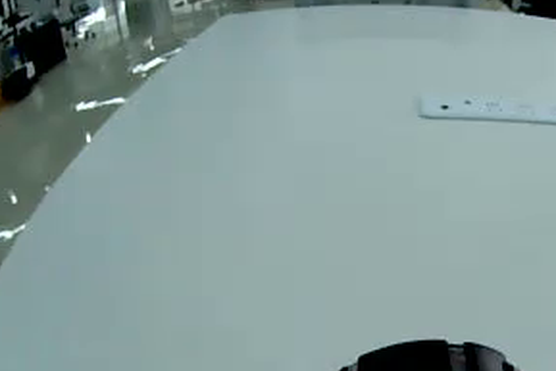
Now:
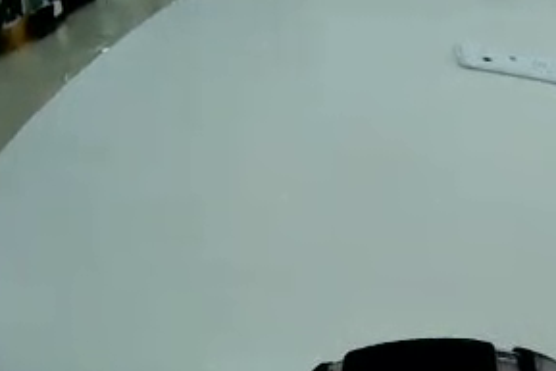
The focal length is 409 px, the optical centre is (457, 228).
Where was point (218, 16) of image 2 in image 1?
[199, 85]
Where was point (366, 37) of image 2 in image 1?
[337, 96]
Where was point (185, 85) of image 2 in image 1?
[183, 159]
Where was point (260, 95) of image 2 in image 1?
[253, 164]
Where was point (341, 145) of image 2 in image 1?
[330, 204]
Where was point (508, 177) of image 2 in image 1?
[473, 215]
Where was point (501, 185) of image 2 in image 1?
[467, 223]
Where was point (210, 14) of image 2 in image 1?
[191, 83]
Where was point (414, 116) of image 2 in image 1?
[388, 170]
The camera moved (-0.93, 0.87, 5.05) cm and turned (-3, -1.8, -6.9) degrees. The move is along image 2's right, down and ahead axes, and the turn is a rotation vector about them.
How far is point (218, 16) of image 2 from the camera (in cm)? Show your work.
In image 1: (199, 85)
Lens distortion: too large to triangulate
Depth by eye ≈ 39.3 cm
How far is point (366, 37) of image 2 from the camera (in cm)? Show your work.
In image 1: (337, 96)
Lens distortion: too large to triangulate
Depth by eye ≈ 38.1 cm
